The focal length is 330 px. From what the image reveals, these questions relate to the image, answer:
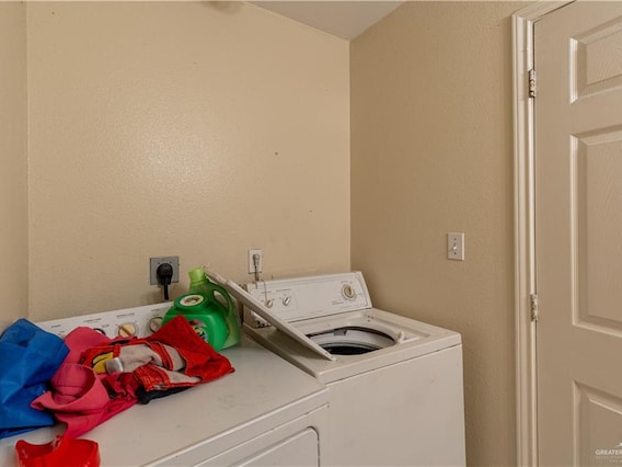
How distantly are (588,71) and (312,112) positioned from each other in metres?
1.32

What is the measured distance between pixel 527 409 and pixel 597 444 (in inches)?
8.4

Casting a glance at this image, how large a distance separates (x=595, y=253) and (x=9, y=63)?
2.02 meters

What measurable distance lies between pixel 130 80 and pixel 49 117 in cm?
37

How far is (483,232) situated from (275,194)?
108 cm

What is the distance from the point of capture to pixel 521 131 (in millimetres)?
1295

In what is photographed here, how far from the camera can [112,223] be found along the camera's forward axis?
1.46 metres

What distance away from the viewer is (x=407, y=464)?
3.97 feet

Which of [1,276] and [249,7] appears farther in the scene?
[249,7]

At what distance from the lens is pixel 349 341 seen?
65.1 inches

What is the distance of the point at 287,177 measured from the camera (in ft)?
6.37

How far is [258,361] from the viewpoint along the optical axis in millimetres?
1202

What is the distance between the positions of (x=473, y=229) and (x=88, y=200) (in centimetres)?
169

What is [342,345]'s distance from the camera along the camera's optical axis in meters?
1.64

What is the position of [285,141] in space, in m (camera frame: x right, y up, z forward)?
(-0.15, 0.54, 1.94)

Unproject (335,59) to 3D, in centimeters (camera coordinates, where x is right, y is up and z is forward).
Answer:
(16, 112, 212)

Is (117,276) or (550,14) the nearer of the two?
(550,14)

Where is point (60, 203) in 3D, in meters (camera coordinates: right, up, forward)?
(-1.04, 0.13, 1.36)

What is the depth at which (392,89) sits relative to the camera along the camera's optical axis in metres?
1.86

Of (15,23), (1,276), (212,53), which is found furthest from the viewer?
(212,53)

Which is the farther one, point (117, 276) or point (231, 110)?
point (231, 110)

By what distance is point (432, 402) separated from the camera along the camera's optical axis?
1.28m

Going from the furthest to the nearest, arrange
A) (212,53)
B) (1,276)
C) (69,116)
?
(212,53) > (69,116) > (1,276)
